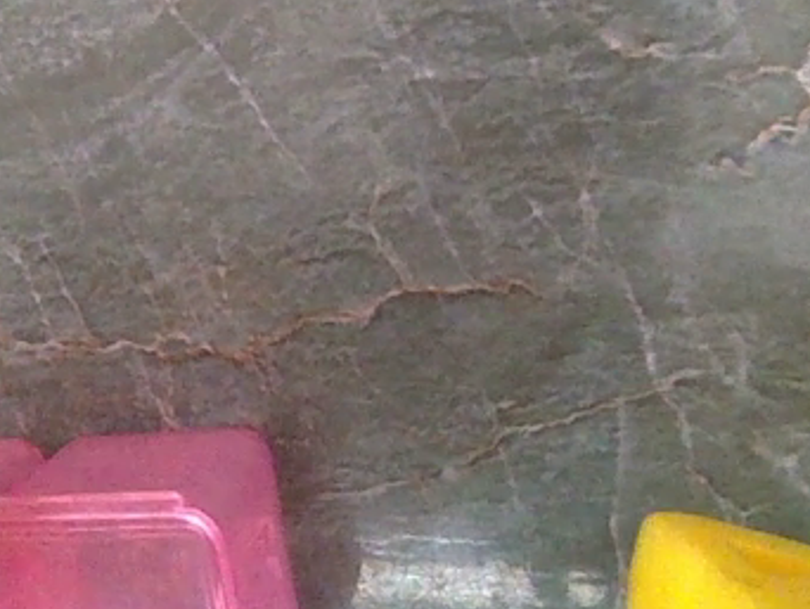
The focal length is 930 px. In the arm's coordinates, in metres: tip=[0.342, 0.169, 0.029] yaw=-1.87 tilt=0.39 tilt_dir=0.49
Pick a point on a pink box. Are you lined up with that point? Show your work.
Pink box: pixel (131, 607)
Where the gripper would land: (290, 558)
Error right in the picture: about -0.013 m
Error up in the picture: about -0.001 m
Picture right, in the arm's axes = (cos(yaw), sin(yaw)) = (cos(-1.87), sin(-1.87)) = (-0.295, -0.956)
Picture up, in the arm's axes = (-sin(yaw), cos(yaw)) = (0.956, -0.295)
Move = error right * picture right + error up * picture up = -0.013 * (-0.295, -0.956) + (-0.001) * (0.956, -0.295) = (0.003, 0.013) m
Target = tip + move = (0.342, 0.169) + (0.003, 0.013) = (0.345, 0.182) m
Distance to move = sqrt(0.003^2 + 0.013^2) = 0.013 m
Lined up (within 0.02 m)? 0.013 < 0.02, so yes
